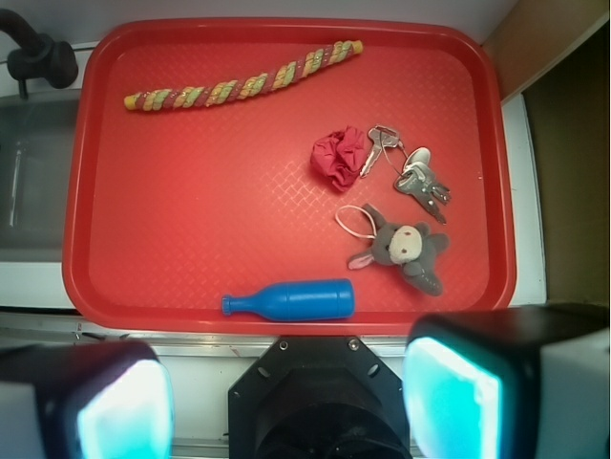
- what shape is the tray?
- it's a rectangle with rounded corners.
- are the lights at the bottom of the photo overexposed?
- yes, the two glowing cyan lights at the bottom are blown out to nearly white in places.
- Checking: how far is the spot at pixel (188, 295) from the tray seen at (286, 192) (centimetres)?
- 13.0 cm
- For this image, determine the depth of the tray seen at (286, 192). Answer in centimetres.
- 29.5 cm
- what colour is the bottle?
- the bottle is blue.
